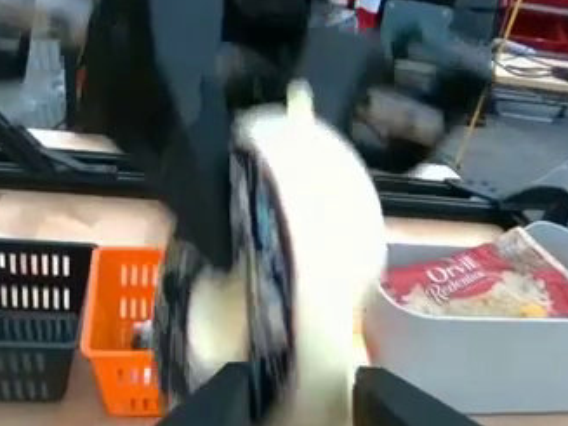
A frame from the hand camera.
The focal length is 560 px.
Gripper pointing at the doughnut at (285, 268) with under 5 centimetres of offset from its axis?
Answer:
Yes.
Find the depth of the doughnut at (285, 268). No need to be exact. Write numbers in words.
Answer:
Eleven centimetres.
